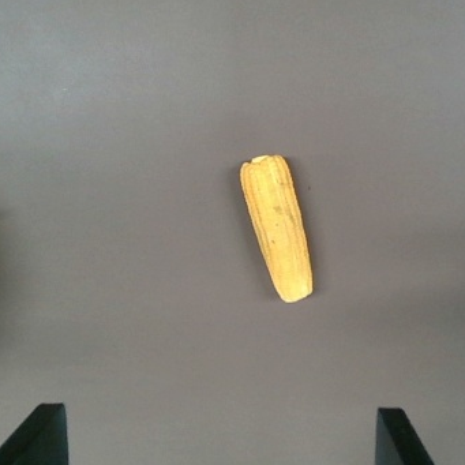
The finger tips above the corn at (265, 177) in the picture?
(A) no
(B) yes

A

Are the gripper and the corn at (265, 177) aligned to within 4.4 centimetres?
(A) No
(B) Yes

A

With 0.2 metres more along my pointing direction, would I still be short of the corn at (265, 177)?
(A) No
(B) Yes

B

